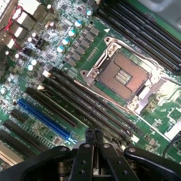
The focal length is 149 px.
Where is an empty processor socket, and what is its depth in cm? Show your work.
Location: (124, 75)
Edge pixels: (106, 63), (140, 89)
Span in the image = sqrt((140 - 106)^2 + (89 - 63)^2) = 43 px
Real span ≈ 5.9 cm
Depth = focal length * real span / span in the image = 149 * 5.9 / 43 = 20.4 cm
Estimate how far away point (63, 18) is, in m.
0.204
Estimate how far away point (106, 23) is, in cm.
19.9
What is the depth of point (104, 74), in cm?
20.6
